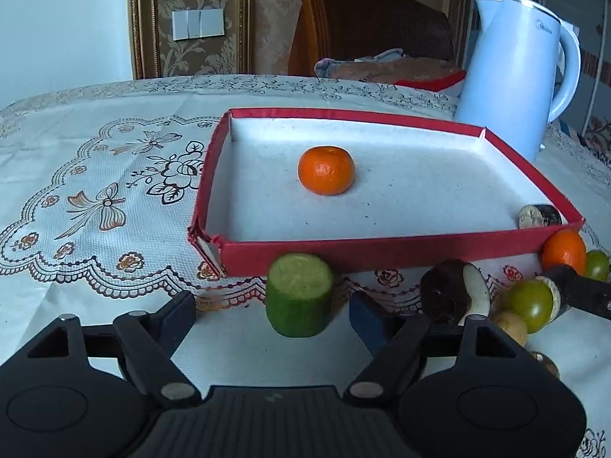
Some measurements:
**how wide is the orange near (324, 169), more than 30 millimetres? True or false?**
true

